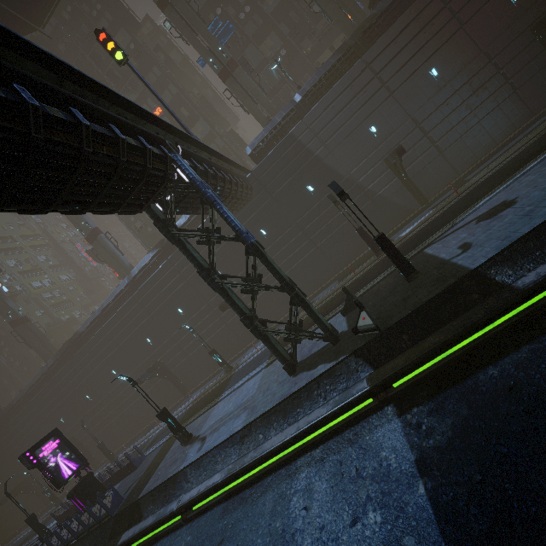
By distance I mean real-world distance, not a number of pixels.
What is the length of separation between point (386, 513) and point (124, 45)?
164ft

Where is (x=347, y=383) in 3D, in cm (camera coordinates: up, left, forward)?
(-424, -286, 1048)

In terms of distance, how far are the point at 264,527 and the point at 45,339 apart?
44.4 m

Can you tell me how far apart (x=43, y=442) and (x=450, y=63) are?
128 feet

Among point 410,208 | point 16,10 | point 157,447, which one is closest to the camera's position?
point 157,447

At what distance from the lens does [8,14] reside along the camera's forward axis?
25734 millimetres

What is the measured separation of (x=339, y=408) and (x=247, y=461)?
4.37m

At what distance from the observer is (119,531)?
14.6m

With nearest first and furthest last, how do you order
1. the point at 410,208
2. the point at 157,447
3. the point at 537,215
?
the point at 537,215, the point at 157,447, the point at 410,208

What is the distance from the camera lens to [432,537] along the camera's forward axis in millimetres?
5090

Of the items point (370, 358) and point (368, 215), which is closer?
point (370, 358)

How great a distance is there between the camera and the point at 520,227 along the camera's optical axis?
30.5ft

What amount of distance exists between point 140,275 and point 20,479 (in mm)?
37423

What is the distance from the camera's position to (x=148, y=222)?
124 ft

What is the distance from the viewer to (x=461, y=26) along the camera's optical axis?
1969 cm

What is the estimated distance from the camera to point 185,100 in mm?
34656

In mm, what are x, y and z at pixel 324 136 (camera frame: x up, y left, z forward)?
(11309, -4263, 22547)

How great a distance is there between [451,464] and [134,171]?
12058 millimetres

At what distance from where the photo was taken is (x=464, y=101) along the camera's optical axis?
20.4m

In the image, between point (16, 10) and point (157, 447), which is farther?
point (16, 10)

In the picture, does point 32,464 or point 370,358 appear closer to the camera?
point 370,358

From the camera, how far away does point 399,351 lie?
32.2 feet

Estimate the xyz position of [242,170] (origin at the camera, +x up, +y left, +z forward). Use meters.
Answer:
(8.62, 2.54, 22.89)
